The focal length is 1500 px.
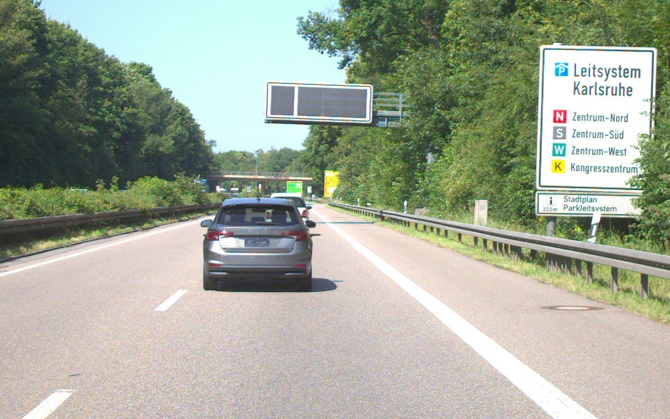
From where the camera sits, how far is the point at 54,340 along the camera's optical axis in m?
15.0

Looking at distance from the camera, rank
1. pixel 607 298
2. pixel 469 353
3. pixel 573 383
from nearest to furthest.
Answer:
pixel 573 383
pixel 469 353
pixel 607 298

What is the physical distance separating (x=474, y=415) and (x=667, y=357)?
14.2ft

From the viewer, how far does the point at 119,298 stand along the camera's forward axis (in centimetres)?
2083

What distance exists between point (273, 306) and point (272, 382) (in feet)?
25.1

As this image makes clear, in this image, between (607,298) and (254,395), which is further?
(607,298)

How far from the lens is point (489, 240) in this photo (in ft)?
136

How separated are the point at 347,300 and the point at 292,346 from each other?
6.39 m

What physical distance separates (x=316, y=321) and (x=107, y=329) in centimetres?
252

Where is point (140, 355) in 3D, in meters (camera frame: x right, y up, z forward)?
(-1.78, -1.33, 13.73)

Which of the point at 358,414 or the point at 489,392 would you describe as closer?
the point at 358,414

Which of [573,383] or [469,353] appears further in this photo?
[469,353]

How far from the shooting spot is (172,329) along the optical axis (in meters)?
16.4

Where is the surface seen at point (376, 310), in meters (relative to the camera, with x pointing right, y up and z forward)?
(0.53, -1.28, 19.23)

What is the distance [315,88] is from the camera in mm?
78587

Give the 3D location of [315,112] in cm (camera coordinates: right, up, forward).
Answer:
(-103, 506, 7870)

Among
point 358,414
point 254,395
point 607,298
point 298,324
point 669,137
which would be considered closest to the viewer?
point 358,414

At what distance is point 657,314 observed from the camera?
19097mm

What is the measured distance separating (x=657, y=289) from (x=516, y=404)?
1109cm

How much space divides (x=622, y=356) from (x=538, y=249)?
22197 mm

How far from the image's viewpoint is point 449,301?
2104cm

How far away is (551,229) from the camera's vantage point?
3515 cm

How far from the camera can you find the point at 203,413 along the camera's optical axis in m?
10.4
